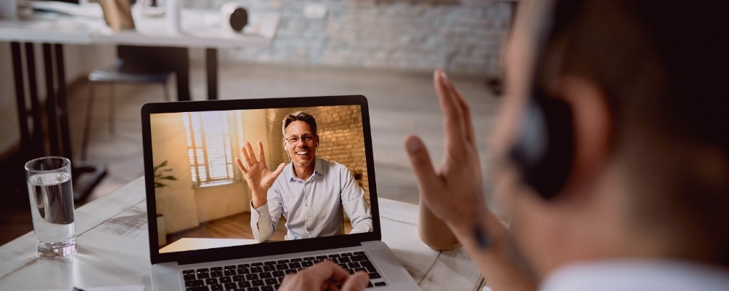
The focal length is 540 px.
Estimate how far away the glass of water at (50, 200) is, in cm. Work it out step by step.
Edge pixels: (47, 156), (57, 258)
Physical size ≈ 17.7 cm
Size in pixels = √((57 − 47)² + (258 − 156)²) = 102 px
Distance = focal length × physical size ÷ size in pixels = 540 × 17.7 ÷ 102 = 93.7 cm
